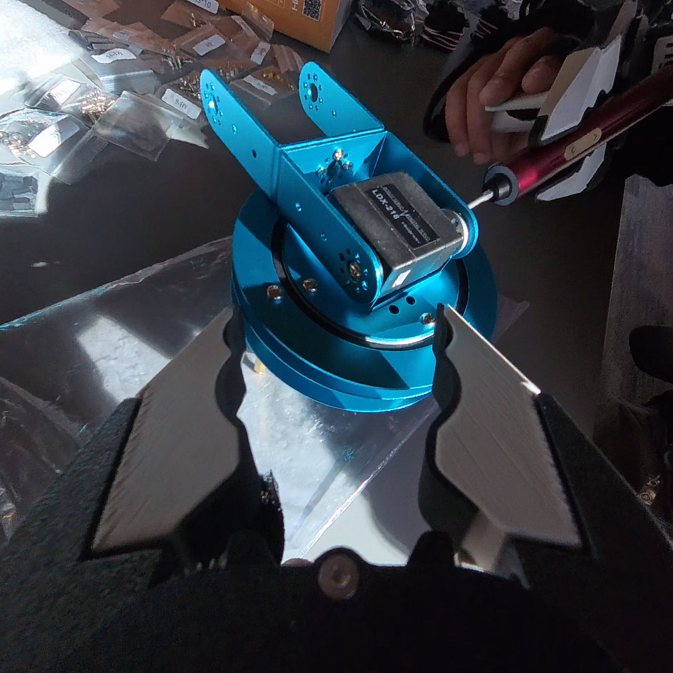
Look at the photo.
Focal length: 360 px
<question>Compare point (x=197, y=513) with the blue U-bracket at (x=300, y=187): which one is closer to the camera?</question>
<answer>point (x=197, y=513)</answer>
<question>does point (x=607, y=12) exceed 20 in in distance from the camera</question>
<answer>no</answer>
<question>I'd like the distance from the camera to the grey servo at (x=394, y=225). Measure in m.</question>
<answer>roughly 0.13 m</answer>
